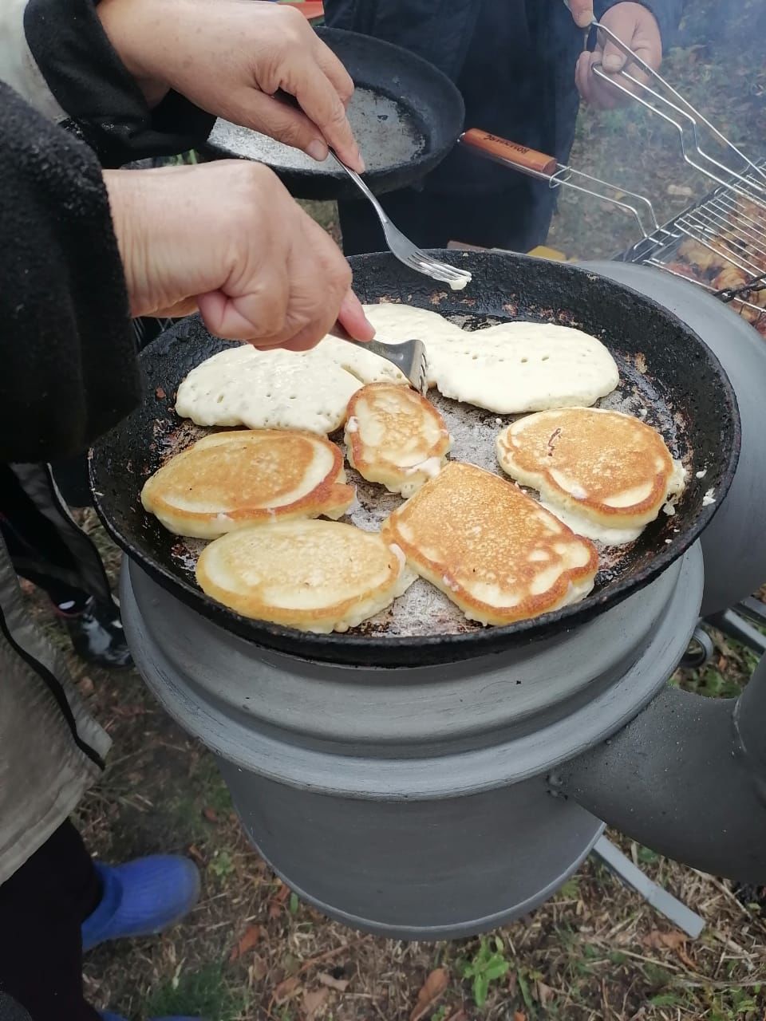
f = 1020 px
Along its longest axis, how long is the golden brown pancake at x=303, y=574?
110mm
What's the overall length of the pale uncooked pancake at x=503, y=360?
150mm
